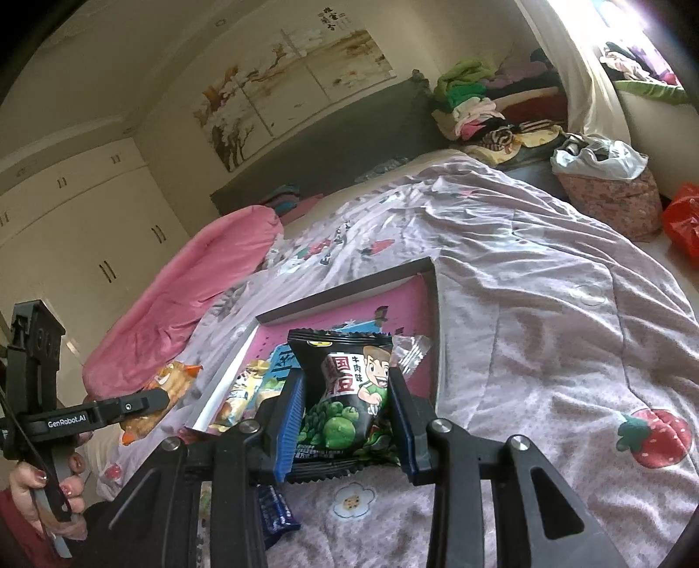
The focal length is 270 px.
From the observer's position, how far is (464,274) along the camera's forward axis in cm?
29.1

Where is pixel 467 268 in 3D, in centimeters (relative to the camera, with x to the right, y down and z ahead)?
(14.1, -4.4, 29.0)

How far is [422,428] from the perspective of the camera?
0.077m

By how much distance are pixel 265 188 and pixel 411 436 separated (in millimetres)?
2490

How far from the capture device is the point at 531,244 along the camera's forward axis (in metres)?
0.255

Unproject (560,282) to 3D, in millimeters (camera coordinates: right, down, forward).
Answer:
(195, -22, 187)

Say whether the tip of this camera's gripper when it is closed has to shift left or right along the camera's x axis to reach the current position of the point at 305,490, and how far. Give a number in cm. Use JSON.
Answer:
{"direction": "left", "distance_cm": 3.4}

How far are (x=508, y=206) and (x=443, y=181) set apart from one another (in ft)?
1.157

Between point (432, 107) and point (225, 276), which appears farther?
point (432, 107)

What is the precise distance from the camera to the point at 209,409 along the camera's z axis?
313 mm

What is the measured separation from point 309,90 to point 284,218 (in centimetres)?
120.3

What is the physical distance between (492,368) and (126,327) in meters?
1.014

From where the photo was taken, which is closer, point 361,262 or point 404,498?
point 404,498

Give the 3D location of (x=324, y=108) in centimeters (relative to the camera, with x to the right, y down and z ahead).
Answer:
(-18.7, -165.1, 179.8)

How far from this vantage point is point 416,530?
0.376 feet

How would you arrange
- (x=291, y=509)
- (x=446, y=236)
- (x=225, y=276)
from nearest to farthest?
(x=291, y=509), (x=446, y=236), (x=225, y=276)

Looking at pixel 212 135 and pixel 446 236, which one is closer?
pixel 446 236

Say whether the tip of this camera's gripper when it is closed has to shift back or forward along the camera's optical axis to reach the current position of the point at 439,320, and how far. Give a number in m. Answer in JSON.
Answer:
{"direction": "forward", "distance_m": 0.084}

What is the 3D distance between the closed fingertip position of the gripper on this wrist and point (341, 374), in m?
0.029

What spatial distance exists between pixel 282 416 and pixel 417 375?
0.509 ft

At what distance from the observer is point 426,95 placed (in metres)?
1.458

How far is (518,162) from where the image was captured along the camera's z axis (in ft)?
3.486

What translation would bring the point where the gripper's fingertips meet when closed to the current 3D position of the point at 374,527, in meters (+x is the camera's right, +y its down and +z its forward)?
(0.017, 0.108, 0.001)

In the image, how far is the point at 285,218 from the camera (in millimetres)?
1830

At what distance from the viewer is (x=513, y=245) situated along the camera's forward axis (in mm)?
274

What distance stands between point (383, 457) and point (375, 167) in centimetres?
193.3

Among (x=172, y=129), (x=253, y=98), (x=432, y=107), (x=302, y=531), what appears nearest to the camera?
(x=302, y=531)
